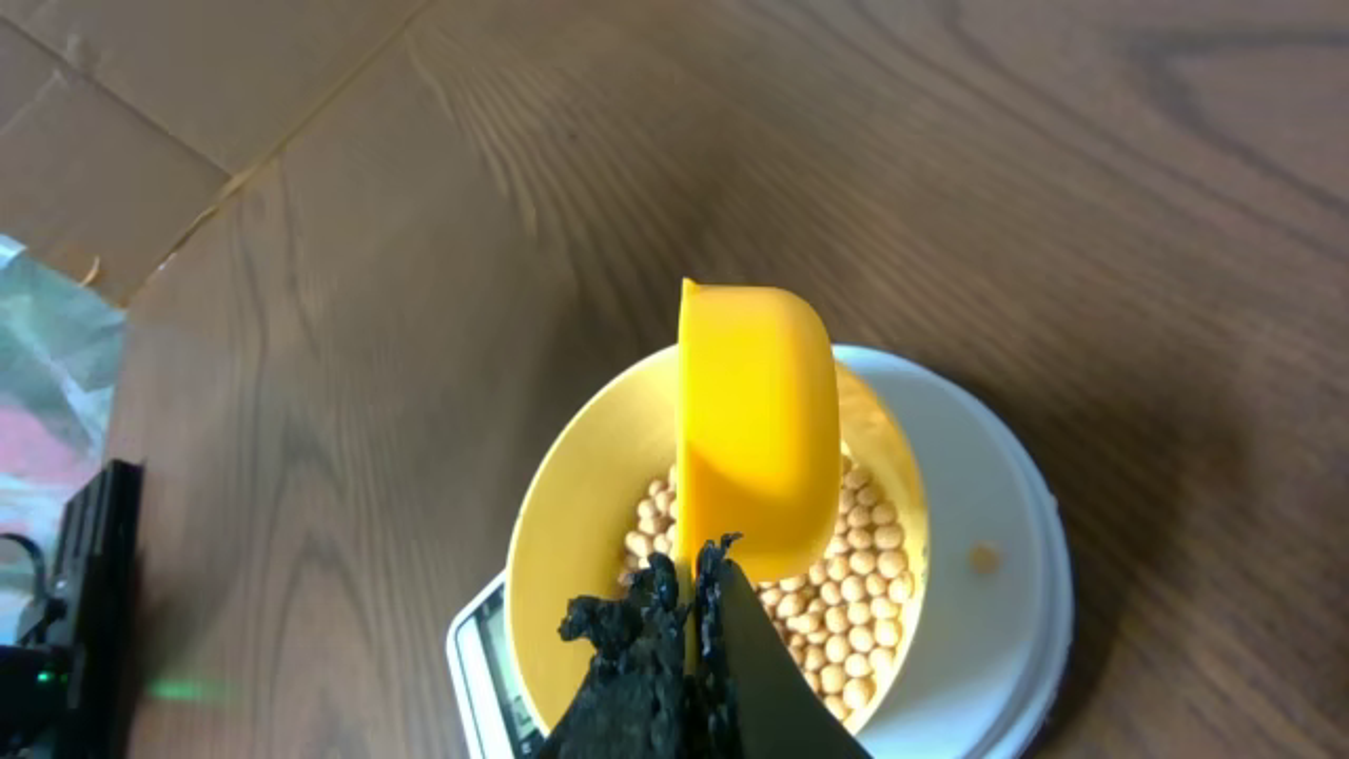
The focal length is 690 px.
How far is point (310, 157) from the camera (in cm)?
72.2
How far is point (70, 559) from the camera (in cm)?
48.5
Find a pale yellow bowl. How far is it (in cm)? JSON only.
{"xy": [612, 454], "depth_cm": 21.9}
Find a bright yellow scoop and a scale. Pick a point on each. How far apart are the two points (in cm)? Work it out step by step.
Bright yellow scoop: at (755, 450), depth: about 12.7 cm
Scale: at (962, 709), depth: about 16.6 cm
Difference across the image: about 8.8 cm
Depth difference = 16.6 - 12.7 = 3.9 cm
Total distance = sqrt(difference across the image^2 + depth difference^2) = sqrt(8.8^2 + 3.9^2) = 9.6 cm
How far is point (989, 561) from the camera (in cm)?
17.8
